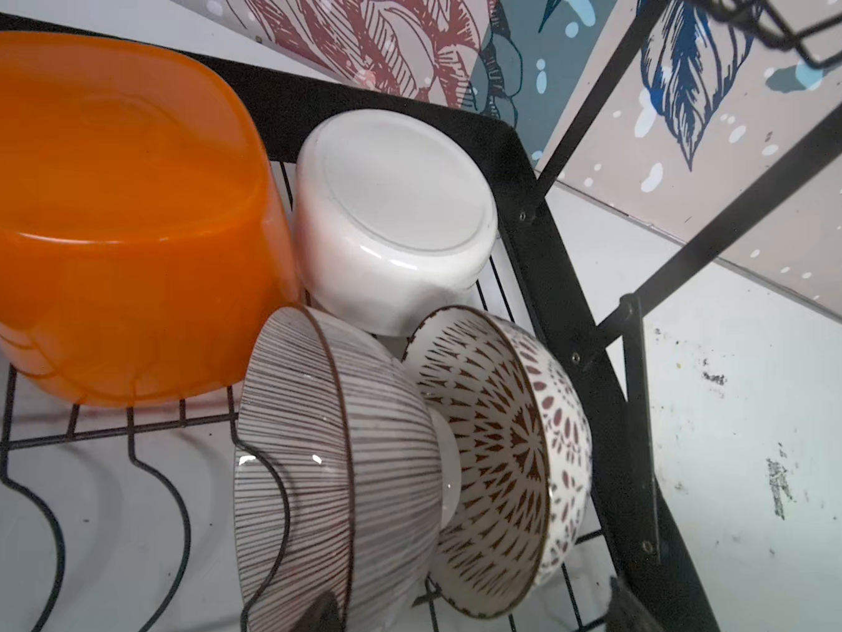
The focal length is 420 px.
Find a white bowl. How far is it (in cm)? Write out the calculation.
Location: (398, 214)
Edge pixels: (295, 178), (482, 269)
Size in pixels = √((482 - 295)² + (269 - 178)²) = 208 px
Physical size ≈ 9.3 cm
Distance = focal length · physical size / size in pixels = 420 · 9.3 / 208 = 18.8 cm
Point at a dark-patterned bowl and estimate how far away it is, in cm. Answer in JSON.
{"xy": [503, 455], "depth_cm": 19.7}
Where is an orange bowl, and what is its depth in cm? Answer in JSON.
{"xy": [99, 214], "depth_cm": 12.0}
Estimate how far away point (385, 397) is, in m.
0.117
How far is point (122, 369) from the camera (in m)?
0.154
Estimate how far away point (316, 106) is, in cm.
23.2
